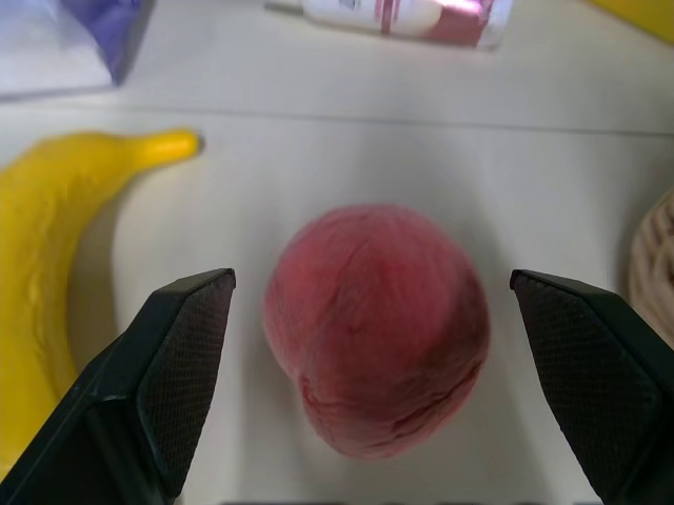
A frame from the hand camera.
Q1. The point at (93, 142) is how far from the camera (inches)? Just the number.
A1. 6.6

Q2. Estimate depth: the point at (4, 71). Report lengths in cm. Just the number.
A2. 20.0

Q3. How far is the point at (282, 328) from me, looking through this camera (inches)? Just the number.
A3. 4.2

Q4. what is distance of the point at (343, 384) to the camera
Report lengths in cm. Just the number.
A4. 9.3

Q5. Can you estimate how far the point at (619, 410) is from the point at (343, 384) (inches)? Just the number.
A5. 2.0

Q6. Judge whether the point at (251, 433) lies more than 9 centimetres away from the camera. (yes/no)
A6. Yes.

